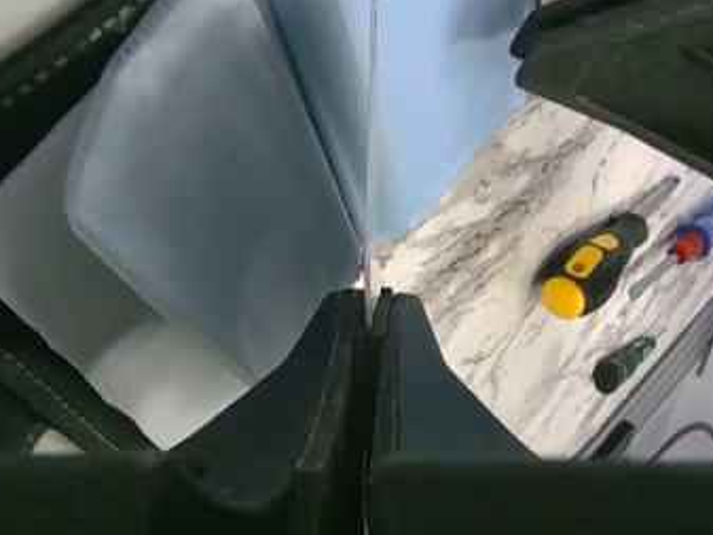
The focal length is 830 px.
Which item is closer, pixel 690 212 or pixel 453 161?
pixel 453 161

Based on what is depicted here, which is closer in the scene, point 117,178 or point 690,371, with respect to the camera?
point 117,178

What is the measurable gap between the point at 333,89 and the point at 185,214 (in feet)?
0.160

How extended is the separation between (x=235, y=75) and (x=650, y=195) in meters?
0.321

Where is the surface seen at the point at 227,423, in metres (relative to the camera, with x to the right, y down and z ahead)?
(-0.013, 0.016, 0.087)

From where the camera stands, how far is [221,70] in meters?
0.138

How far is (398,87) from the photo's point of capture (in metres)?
0.173

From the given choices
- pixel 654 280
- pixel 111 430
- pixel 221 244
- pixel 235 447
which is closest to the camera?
pixel 235 447

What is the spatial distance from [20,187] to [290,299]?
56mm

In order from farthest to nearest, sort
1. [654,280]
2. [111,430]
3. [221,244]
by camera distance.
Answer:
[654,280]
[111,430]
[221,244]

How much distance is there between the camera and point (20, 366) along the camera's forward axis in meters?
0.141

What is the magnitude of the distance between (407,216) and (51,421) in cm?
9.1

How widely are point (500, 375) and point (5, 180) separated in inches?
10.62

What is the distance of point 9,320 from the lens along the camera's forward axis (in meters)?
0.134

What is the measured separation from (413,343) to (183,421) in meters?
0.065

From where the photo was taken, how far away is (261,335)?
149mm

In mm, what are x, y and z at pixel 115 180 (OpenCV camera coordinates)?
(-32, -12, 114)

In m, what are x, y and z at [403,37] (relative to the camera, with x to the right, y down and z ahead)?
(0.009, -0.047, 0.165)

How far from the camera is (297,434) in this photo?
84 millimetres

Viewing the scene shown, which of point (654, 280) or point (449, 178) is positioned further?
point (654, 280)

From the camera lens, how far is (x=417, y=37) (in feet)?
0.556

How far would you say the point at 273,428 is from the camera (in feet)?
0.282

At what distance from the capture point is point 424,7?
16.6cm
